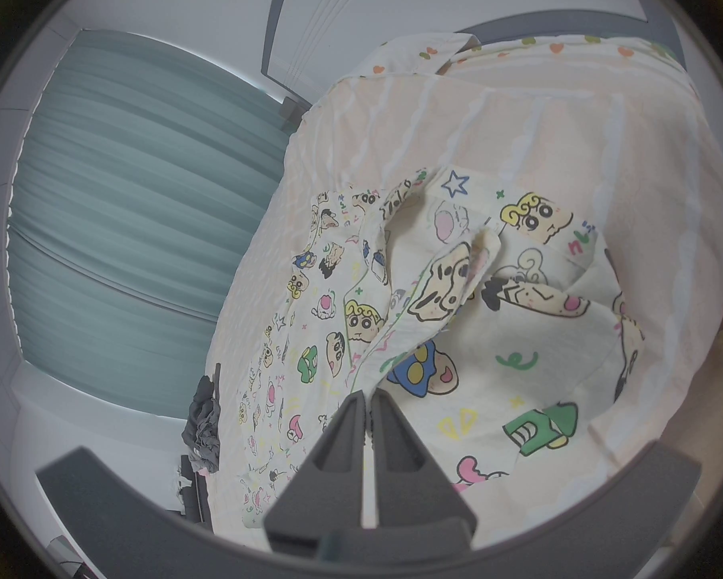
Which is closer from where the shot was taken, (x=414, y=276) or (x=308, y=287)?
(x=414, y=276)

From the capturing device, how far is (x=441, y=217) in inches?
7.00

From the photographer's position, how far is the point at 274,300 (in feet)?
1.47

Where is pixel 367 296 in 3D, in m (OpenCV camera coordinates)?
(0.006, 0.007, 0.202)

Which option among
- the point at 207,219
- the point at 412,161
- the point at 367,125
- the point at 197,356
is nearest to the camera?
the point at 412,161

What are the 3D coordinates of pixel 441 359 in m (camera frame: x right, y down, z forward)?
(0.051, 0.045, 0.125)

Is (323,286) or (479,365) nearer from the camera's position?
(479,365)

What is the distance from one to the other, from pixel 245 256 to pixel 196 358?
49.57 inches

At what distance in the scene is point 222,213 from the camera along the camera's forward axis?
124.9cm

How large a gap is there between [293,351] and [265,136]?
5.179ft

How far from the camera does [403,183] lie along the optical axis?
0.558 feet

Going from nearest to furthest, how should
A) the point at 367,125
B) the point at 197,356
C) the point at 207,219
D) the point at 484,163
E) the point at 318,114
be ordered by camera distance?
the point at 484,163, the point at 367,125, the point at 318,114, the point at 207,219, the point at 197,356

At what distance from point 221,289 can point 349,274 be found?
65.49 inches

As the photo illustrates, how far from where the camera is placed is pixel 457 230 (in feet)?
0.54

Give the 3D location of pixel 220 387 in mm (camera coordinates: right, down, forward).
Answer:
(-602, 419, 728)

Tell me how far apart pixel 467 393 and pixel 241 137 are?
1729 mm

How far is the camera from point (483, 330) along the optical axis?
0.347 feet

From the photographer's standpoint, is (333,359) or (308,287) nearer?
(333,359)

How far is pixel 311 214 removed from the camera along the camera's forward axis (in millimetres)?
425

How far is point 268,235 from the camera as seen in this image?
30.61 inches

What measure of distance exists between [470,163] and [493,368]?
0.18 meters

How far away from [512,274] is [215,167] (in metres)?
1.67

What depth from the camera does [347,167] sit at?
29.0 cm
